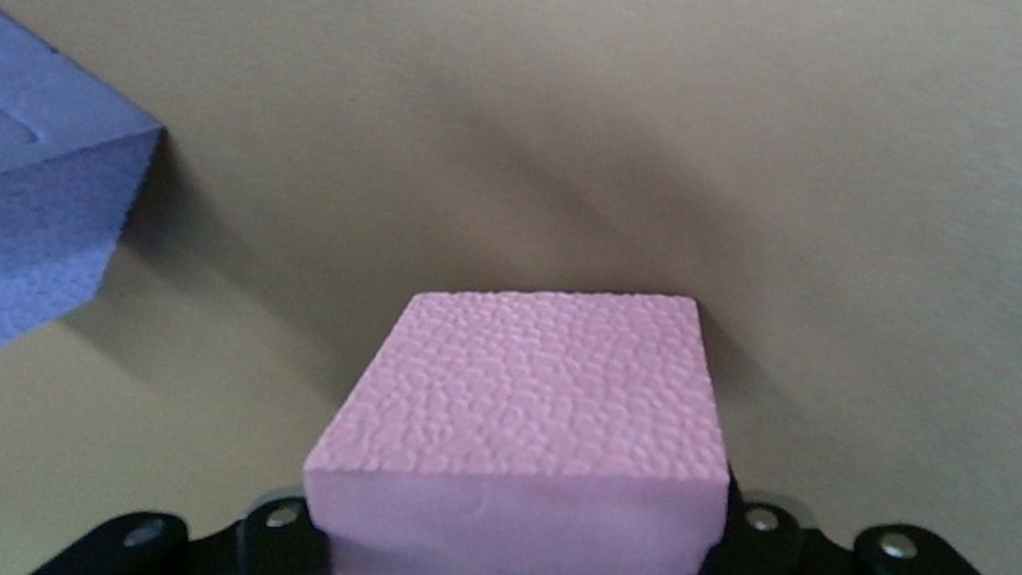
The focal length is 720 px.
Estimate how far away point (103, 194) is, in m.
0.158
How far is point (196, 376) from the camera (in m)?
0.187
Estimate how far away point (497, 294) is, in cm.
15.2
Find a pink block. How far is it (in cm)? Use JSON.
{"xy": [525, 441], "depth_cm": 10.4}
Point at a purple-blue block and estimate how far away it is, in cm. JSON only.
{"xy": [71, 144], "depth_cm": 14.3}
